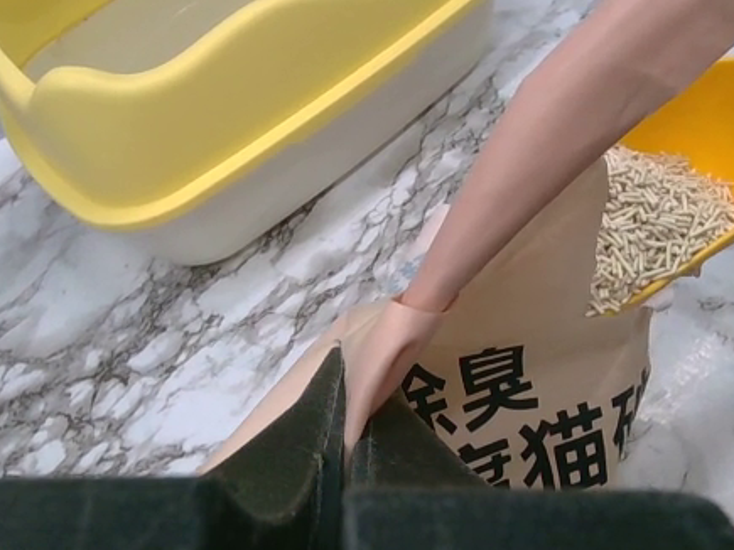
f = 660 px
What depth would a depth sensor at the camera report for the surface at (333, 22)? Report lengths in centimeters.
39
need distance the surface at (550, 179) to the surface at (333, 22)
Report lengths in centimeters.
33
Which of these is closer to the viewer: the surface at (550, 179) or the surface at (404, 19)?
surface at (550, 179)
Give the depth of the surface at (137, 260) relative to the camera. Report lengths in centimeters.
49
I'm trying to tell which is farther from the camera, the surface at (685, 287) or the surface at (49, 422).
surface at (49, 422)
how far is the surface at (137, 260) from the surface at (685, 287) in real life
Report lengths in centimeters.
37
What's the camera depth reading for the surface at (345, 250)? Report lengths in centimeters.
45
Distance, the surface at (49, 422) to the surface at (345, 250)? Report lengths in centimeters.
22
